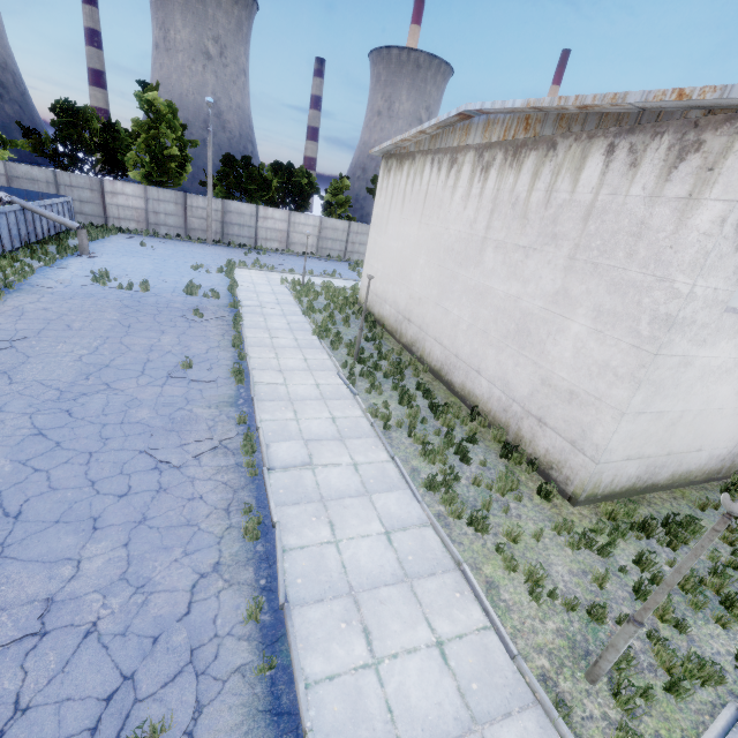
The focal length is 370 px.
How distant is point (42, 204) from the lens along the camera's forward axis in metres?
21.9

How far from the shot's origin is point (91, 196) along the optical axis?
28766 mm

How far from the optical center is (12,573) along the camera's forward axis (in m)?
5.21

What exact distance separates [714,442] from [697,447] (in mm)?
679

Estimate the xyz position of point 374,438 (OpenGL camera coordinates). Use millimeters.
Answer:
(138, -1855, -9812)

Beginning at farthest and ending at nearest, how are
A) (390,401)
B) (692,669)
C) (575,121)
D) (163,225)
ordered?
(163,225)
(390,401)
(575,121)
(692,669)

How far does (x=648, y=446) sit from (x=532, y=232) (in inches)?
239

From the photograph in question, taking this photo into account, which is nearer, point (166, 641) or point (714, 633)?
point (166, 641)

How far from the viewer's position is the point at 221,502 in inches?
276

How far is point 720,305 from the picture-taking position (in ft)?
23.5

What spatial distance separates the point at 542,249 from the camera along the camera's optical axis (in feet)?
31.7

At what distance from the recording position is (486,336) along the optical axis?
11633mm

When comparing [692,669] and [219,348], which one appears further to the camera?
[219,348]

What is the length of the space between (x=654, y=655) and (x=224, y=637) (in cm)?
646

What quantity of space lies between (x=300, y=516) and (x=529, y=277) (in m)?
8.32

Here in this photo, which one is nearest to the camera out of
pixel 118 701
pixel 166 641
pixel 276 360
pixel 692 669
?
pixel 118 701

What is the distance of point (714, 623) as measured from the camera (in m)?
6.49

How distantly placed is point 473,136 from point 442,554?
1266 cm

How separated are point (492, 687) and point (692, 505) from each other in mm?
8259

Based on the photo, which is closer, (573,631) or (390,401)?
(573,631)

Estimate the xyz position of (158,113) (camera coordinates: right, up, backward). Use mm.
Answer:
(-16833, 20430, -29516)

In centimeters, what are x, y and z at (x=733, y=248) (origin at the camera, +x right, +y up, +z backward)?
(648, 214, -655)

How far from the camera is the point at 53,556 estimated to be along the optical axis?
553cm
